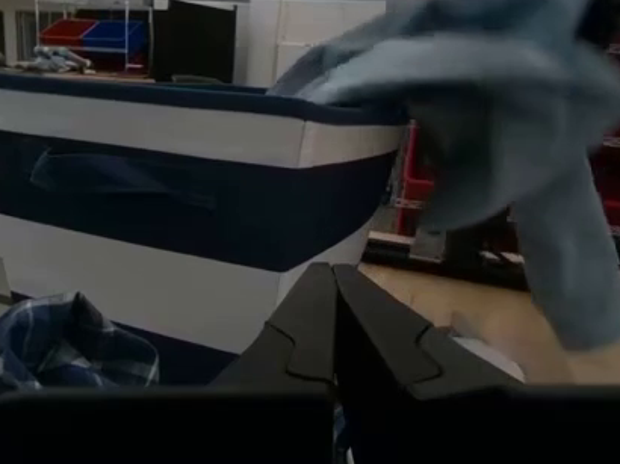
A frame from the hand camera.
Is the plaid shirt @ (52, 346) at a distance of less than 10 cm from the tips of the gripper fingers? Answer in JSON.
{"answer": false}

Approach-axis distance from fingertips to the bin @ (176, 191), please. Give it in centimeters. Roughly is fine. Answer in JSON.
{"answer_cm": 18}

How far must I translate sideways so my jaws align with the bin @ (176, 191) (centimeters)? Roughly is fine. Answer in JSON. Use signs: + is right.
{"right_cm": -8}

